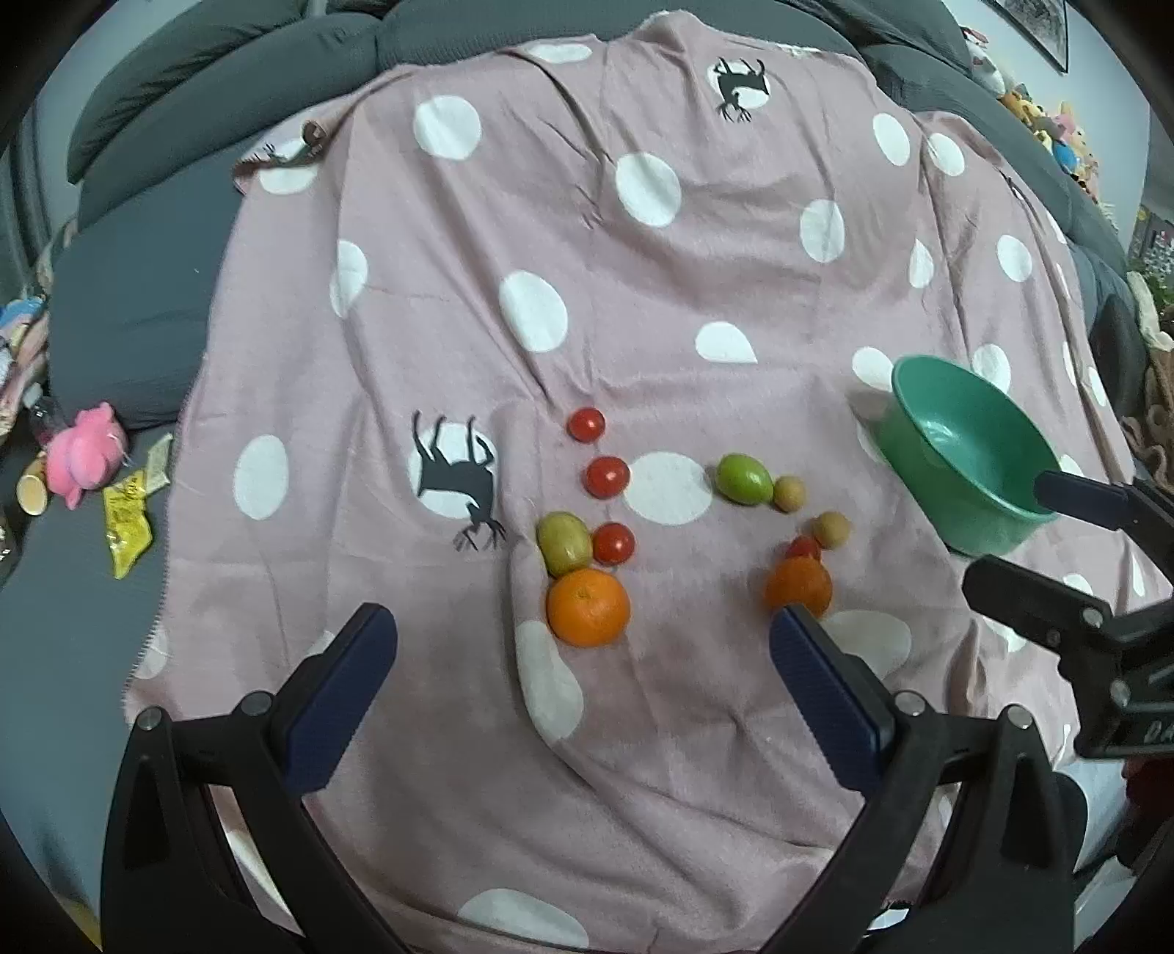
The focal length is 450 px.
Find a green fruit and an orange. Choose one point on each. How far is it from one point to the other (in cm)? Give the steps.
Green fruit: pixel (564, 538), depth ≈ 26.9 cm
Orange: pixel (588, 607), depth ≈ 23.3 cm
Offset across the image ≈ 3.6 cm
Depth offset = 26.9 - 23.3 = 3.6 cm
Distance = √(offset across the image² + depth offset²) = √(3.6² + 3.6²) = 5.1 cm
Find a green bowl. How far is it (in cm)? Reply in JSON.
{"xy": [955, 439], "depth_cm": 35.8}
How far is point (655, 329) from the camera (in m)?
0.408
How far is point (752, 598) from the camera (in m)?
0.267
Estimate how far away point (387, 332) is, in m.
0.309
